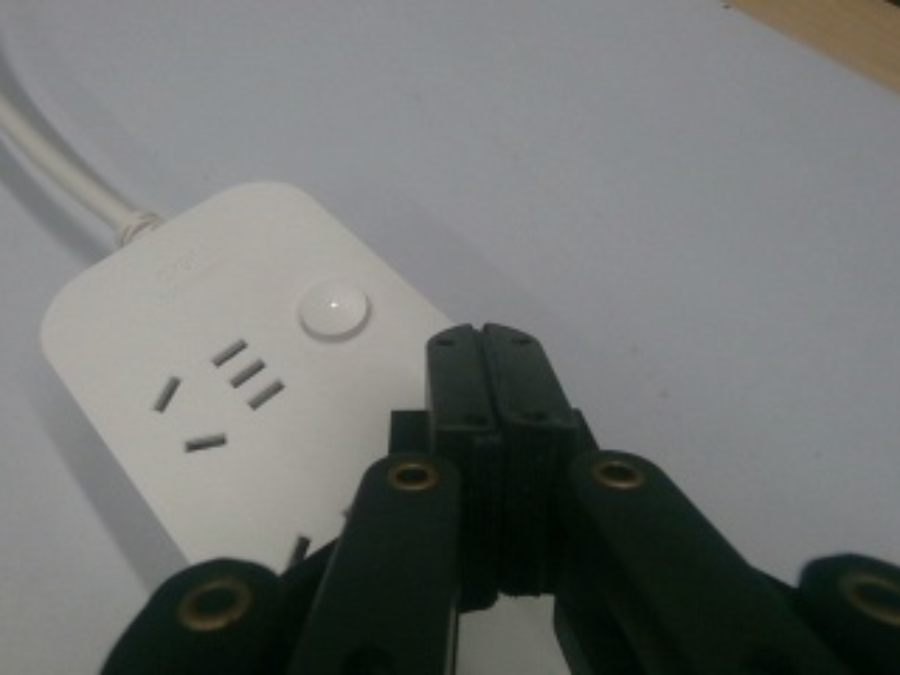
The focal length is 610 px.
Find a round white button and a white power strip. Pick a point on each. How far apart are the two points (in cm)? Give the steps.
Round white button: pixel (333, 307), depth ≈ 12.7 cm
White power strip: pixel (232, 338), depth ≈ 12.5 cm
Offset across the image ≈ 2.1 cm
Depth offset = 12.7 - 12.5 = 0.2 cm
Total distance = sqrt(offset across the image^2 + depth offset^2) = sqrt(2.1^2 + 0.2^2) = 2.1 cm
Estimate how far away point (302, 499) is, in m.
0.108
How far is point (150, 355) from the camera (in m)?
0.123
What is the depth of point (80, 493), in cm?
14.0
